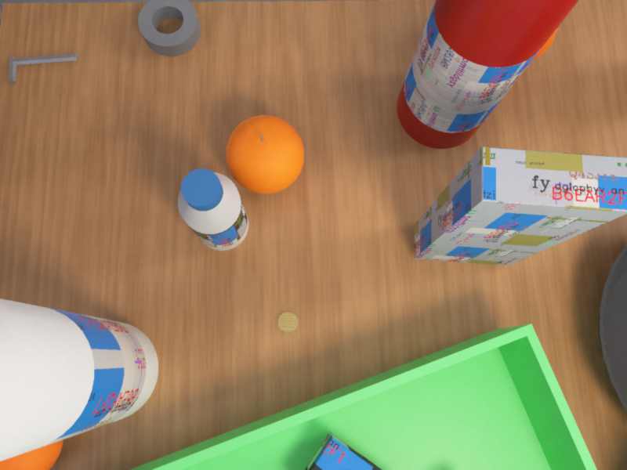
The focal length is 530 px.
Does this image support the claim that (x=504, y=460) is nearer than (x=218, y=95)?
Yes

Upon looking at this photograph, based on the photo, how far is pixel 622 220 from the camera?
1.722 feet

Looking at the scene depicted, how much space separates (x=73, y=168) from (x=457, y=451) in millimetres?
450

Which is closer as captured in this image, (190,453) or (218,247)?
(190,453)

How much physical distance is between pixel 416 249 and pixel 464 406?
0.148 meters

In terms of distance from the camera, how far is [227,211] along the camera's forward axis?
1.389 feet

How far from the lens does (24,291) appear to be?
1.620 feet

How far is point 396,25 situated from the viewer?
0.568 meters

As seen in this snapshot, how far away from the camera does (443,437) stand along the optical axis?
1.547 feet

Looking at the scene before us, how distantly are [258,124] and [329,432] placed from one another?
281 millimetres

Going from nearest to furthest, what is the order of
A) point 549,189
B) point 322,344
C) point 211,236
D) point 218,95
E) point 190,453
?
1. point 549,189
2. point 190,453
3. point 211,236
4. point 322,344
5. point 218,95

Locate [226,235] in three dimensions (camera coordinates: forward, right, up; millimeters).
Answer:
(457, -75, 0)

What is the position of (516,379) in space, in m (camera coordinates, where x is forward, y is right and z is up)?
(0.473, 0.182, -0.129)

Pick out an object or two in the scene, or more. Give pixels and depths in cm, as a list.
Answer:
- box (520, 204): 32.3 cm
- hex key (36, 60): 54.1 cm
- bottle (213, 209): 41.2 cm

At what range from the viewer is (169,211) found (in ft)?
1.689

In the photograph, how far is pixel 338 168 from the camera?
1.736 feet

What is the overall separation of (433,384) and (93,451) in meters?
0.307

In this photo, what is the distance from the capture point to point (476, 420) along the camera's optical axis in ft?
1.560
